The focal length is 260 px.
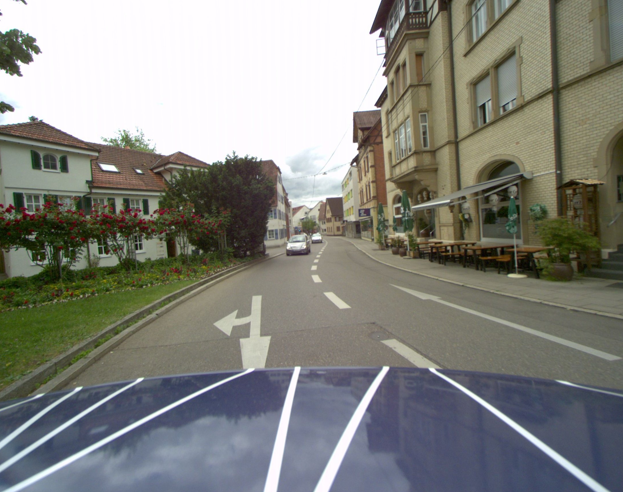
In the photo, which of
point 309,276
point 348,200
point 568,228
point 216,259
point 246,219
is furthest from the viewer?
point 348,200

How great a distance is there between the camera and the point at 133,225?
9.70 meters

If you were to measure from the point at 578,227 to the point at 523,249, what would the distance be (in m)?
2.40

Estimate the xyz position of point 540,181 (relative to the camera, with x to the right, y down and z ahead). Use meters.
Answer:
(6.94, -1.98, 8.31)

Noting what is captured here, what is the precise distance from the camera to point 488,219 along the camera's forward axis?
1355cm

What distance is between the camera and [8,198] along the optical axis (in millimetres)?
12744

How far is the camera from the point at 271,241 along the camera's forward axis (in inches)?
1366

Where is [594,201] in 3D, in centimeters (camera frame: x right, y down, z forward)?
(716, -116, 704)

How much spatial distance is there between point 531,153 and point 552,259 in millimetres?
3571

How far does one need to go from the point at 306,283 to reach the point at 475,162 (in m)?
8.69

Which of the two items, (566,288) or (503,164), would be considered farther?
(503,164)

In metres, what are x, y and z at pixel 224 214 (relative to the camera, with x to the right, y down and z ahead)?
(-4.46, -1.61, 12.96)

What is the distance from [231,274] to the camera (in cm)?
1124

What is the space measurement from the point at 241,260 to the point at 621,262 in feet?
46.2

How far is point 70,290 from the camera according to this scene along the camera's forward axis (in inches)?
286

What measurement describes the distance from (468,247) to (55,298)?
47.4ft

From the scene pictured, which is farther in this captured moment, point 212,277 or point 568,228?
point 212,277

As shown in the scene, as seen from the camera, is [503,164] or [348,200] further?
[348,200]

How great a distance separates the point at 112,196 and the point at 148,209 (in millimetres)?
2382

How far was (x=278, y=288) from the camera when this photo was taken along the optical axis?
841cm

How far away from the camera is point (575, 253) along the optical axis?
6659mm

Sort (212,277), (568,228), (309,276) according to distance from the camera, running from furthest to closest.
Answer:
(309,276) → (212,277) → (568,228)

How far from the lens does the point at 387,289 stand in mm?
7729
